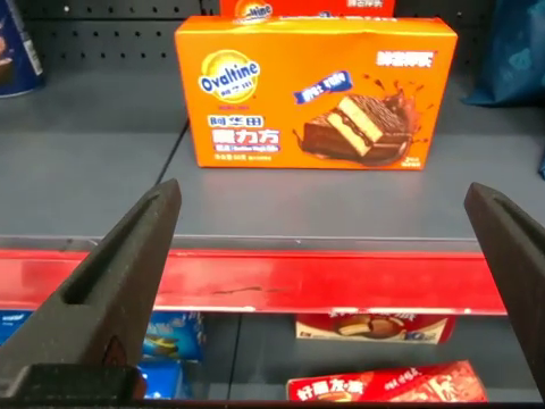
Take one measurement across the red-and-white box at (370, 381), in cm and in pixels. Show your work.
Actual size ≈ 25.8 cm
Opposite edges: (288, 381), (480, 381)
Size in pixels = 480 - 288 = 192 px
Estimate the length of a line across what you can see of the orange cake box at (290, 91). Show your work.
Actual size ≈ 18.8 cm
Opposite edges: (185, 90), (442, 94)
Size in pixels = √((442 - 185)² + (94 - 90)²) = 257 px
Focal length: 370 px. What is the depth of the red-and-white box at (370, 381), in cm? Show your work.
Distance = focal length × actual size / size in pixels = 370 × 25.8 / 192 = 49.7 cm
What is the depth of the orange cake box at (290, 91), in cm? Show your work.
Distance = focal length × actual size / size in pixels = 370 × 18.8 / 257 = 27.1 cm
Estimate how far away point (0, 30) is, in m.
0.389
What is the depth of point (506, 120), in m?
0.379
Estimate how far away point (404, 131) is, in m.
0.287
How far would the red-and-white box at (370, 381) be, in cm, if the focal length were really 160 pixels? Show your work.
Distance = focal length × actual size / size in pixels = 160 × 25.8 / 192 = 21.5 cm
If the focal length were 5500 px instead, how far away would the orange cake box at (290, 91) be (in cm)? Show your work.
Distance = focal length × actual size / size in pixels = 5500 × 18.8 / 257 = 402.3 cm
